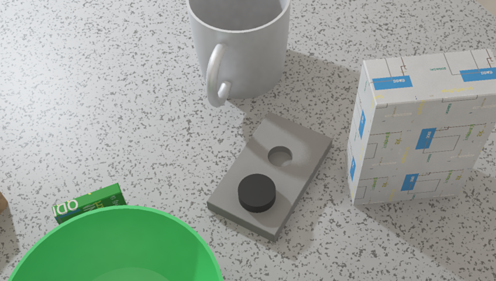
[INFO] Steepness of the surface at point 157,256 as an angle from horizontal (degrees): 48 degrees
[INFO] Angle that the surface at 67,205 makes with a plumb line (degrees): 90 degrees
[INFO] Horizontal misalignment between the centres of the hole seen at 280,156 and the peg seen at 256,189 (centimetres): 4 cm
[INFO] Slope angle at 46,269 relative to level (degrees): 58 degrees
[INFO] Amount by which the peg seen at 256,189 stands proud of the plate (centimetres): 1 cm
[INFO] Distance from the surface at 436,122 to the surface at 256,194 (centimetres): 15 cm
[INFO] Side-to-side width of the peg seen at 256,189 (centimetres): 3 cm
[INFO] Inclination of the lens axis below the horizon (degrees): 55 degrees
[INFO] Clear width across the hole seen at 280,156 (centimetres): 2 cm
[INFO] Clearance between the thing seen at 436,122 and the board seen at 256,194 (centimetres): 2 cm
